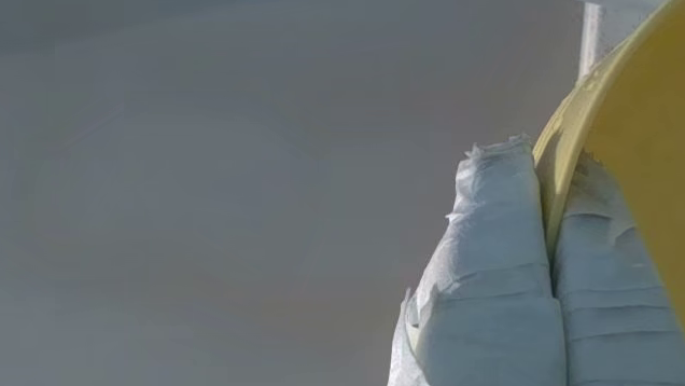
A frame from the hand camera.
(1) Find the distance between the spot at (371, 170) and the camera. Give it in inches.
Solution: It's 19.8 inches away.
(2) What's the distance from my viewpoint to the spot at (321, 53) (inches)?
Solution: Approximately 19.2 inches.
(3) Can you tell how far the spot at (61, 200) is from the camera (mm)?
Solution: About 505 millimetres.
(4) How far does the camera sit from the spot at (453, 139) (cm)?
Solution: Estimated at 49.8 centimetres.
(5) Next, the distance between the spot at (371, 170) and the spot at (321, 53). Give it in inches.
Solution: I'd say 3.5 inches.
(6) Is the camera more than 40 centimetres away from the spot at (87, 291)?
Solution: Yes
